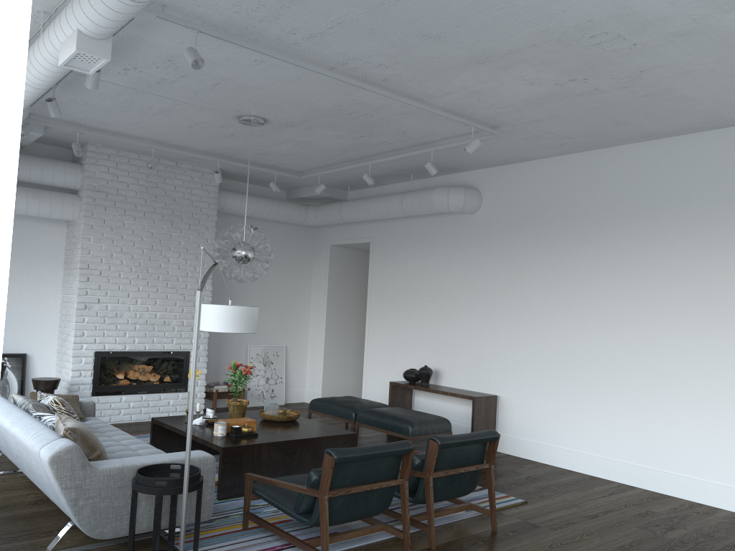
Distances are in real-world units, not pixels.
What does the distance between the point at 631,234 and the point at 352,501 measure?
3895 millimetres

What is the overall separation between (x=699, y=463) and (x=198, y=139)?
577 cm

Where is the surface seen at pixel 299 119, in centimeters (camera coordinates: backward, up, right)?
(-594, 146, -63)

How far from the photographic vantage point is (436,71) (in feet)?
15.0

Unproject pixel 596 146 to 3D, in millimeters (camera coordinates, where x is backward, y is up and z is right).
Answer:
(-6284, 1279, 2264)

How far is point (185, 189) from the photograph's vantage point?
8.00 meters

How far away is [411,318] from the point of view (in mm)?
8243

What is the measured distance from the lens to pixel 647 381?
5842mm

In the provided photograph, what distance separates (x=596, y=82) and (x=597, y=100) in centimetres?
39

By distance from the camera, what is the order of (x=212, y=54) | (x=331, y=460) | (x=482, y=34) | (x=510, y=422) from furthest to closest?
(x=510, y=422)
(x=212, y=54)
(x=482, y=34)
(x=331, y=460)

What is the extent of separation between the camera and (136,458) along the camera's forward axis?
3.76 m

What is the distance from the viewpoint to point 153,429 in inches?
227

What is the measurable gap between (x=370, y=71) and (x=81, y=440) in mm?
3124

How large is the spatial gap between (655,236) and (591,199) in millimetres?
787

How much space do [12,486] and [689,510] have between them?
17.5 ft

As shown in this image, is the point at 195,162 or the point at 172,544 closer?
the point at 172,544

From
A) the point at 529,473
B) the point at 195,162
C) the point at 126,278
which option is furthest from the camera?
the point at 195,162

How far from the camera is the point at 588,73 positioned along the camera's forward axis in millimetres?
4458

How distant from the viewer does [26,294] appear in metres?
7.37

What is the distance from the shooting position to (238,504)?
4.67 metres

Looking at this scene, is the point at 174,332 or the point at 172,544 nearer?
the point at 172,544

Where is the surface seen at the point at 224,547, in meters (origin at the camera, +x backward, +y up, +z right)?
(-3.84, -1.64, -0.86)
